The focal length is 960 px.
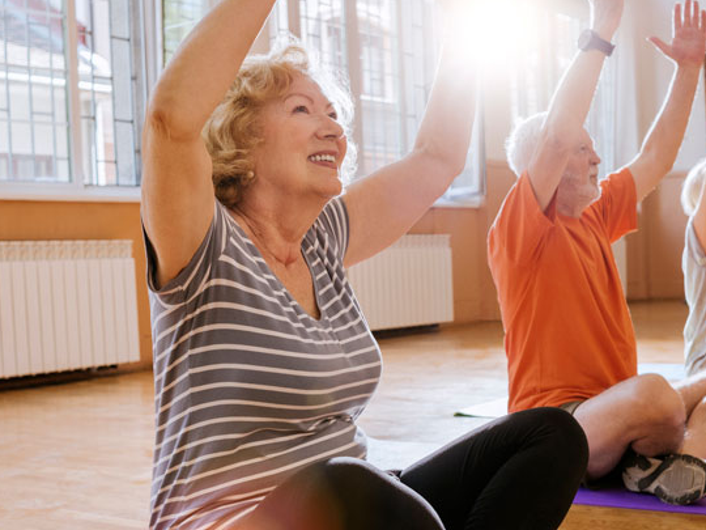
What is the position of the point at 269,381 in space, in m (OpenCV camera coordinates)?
(-0.09, 0.13, 1.08)

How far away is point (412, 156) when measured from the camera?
152 cm

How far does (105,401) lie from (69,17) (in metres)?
2.09

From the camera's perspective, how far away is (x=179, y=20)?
5.48 metres

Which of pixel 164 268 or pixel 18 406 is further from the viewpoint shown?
pixel 18 406

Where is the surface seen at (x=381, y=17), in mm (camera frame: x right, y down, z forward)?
(199, -1745, 6739)

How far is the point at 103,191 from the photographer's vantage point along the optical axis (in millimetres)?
5186

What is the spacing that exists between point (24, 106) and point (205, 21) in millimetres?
4185

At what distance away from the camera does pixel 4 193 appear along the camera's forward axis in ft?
15.4

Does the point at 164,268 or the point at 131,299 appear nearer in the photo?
the point at 164,268

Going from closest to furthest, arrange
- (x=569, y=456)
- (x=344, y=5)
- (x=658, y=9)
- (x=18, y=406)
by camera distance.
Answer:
(x=569, y=456), (x=18, y=406), (x=344, y=5), (x=658, y=9)

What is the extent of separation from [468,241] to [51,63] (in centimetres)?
359

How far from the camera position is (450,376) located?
4.51 m

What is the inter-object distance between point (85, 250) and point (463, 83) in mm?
3779

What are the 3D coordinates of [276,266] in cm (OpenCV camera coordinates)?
(-10, 0, 124)

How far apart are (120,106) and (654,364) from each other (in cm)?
312

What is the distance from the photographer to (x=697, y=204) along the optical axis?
9.30 feet

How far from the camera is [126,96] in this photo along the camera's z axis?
17.5ft

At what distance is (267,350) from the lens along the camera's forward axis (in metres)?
1.08

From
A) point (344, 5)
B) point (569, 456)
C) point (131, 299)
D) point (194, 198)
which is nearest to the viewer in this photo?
point (194, 198)

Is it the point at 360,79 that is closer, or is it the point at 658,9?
the point at 360,79

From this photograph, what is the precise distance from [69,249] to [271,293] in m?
4.00

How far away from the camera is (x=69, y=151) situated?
5.06 meters
